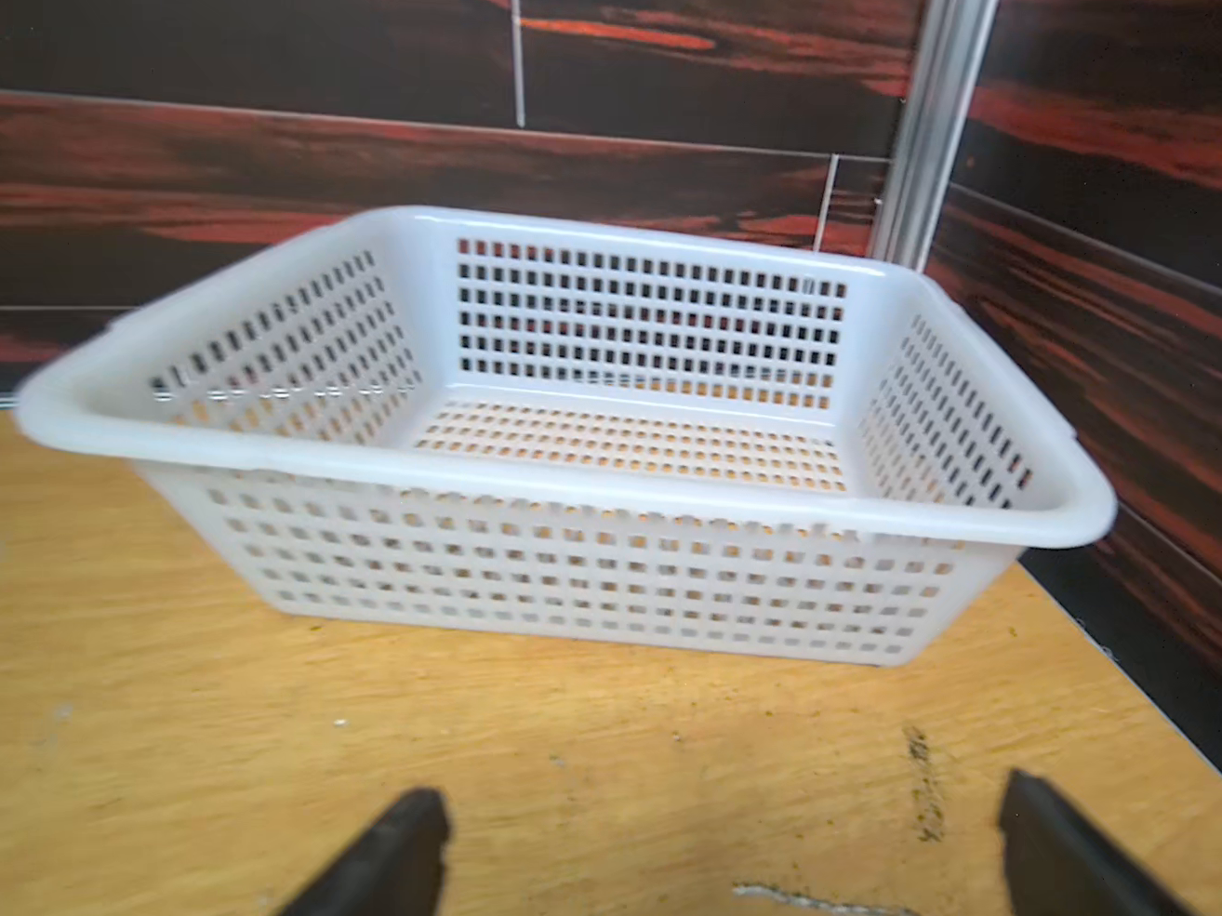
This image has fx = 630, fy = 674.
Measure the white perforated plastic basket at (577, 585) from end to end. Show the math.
Actual size ≈ 34.3 cm
Edge pixels: (23, 381), (1105, 477)
Size in the image = sqrt((1105 - 23)^2 + (477 - 381)^2) = 1086 px
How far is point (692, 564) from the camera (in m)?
0.216
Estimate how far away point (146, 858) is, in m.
0.184
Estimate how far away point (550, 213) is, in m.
0.426
